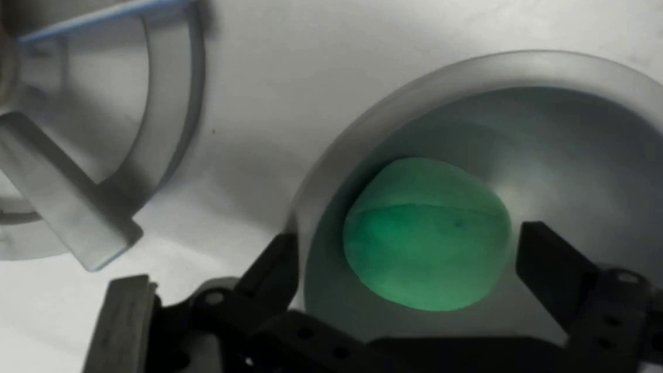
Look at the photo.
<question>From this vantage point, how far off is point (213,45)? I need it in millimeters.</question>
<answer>about 135 mm</answer>
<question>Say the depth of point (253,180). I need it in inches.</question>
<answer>about 5.9 in</answer>
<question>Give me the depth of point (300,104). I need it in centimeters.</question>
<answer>about 14.2 cm</answer>
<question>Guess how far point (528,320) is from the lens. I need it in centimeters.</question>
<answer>about 16.9 cm</answer>
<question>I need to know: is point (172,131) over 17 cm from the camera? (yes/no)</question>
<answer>no</answer>
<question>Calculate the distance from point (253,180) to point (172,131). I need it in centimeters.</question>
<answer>about 3.1 cm</answer>
